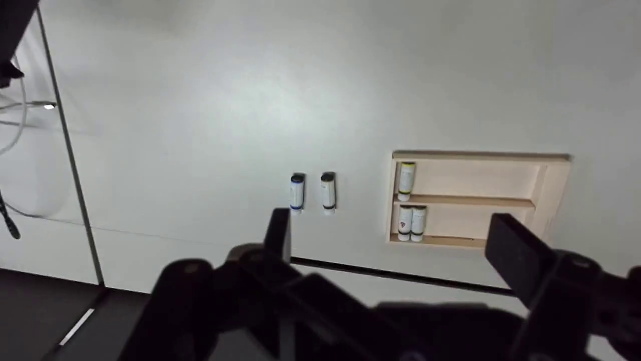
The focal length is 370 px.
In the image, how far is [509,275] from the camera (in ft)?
0.469

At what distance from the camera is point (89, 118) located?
67.3cm

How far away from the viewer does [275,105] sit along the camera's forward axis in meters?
0.628

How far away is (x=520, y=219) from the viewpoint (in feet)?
2.224

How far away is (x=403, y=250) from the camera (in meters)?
0.747

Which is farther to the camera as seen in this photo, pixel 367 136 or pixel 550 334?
pixel 367 136

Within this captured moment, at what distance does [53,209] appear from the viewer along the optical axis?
2.558 ft

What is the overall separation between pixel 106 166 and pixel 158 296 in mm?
731

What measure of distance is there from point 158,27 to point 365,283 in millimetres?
622

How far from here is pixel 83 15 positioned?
1.936 ft

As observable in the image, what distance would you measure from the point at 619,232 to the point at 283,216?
0.772 meters

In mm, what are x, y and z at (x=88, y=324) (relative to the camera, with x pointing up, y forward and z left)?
(-325, 839, 533)

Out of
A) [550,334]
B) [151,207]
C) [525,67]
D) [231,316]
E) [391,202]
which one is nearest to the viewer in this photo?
[550,334]

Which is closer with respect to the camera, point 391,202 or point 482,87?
point 482,87

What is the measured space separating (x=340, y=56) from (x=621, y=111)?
1.465 feet

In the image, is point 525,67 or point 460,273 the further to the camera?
point 460,273

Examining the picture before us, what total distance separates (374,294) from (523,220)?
0.336 m

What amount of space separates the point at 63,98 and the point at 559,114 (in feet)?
2.780

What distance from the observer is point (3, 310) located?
0.837 m

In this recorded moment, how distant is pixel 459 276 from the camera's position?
76.3cm

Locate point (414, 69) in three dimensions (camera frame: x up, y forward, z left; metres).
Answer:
(0.177, 0.579, -0.145)

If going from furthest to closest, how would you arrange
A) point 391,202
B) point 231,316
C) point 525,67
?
point 391,202 → point 525,67 → point 231,316

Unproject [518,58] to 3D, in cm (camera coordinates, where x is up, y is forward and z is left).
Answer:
(18.7, 55.6, -29.6)
